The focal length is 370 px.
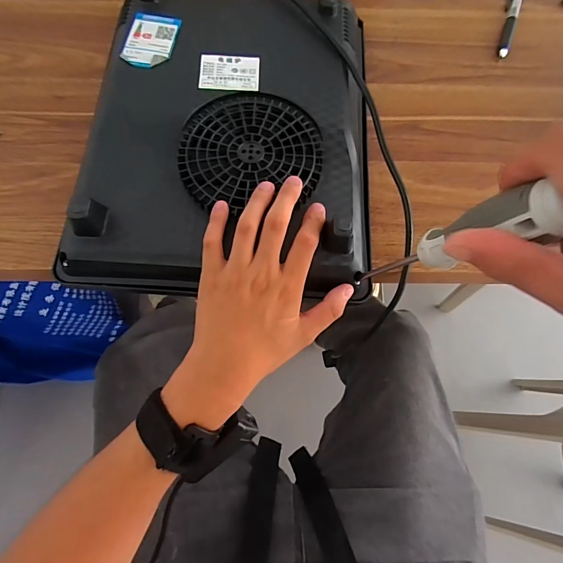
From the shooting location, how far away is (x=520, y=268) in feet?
0.481

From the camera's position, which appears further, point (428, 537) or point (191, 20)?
point (428, 537)

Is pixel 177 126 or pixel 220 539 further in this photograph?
pixel 220 539

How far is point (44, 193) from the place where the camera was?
1.167ft

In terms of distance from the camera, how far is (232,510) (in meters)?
0.437

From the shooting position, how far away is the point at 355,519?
42.2 cm

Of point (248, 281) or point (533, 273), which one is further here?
point (248, 281)

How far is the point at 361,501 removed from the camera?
43.3 centimetres

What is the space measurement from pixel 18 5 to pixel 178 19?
22.9cm

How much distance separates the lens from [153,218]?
0.311m

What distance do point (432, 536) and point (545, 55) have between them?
0.576 metres

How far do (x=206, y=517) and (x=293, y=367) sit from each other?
0.541 m

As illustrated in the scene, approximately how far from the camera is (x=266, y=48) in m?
0.359

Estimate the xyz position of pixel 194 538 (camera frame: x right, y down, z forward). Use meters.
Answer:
(-0.100, 0.293, 0.425)

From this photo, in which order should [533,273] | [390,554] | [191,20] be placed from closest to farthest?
[533,273] → [191,20] → [390,554]

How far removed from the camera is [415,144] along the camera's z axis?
397 mm

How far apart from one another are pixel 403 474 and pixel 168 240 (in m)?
0.383

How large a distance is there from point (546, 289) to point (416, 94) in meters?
0.357

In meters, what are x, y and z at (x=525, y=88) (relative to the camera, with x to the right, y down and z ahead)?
(0.278, -0.220, 0.429)

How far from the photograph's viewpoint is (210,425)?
0.270 m

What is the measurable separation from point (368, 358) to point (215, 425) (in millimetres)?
311

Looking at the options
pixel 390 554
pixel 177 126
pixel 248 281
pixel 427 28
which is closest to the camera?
pixel 248 281

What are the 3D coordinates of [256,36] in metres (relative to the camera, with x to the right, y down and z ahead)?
(-0.025, -0.241, 0.362)
